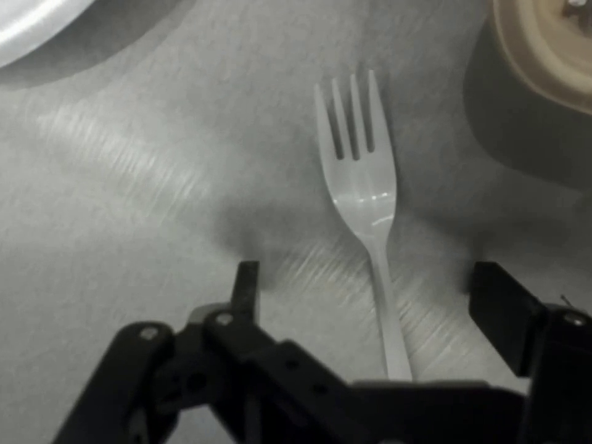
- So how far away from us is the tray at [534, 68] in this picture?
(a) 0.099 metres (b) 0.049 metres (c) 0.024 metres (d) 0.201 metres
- (a)
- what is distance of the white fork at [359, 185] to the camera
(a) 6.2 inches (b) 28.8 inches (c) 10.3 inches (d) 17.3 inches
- (a)
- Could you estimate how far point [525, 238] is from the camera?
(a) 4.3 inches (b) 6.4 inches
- (b)
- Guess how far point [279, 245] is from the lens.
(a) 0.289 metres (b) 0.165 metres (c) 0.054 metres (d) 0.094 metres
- (b)
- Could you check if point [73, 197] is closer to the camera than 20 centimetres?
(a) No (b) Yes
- (b)
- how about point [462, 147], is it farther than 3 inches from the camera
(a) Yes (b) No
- (a)
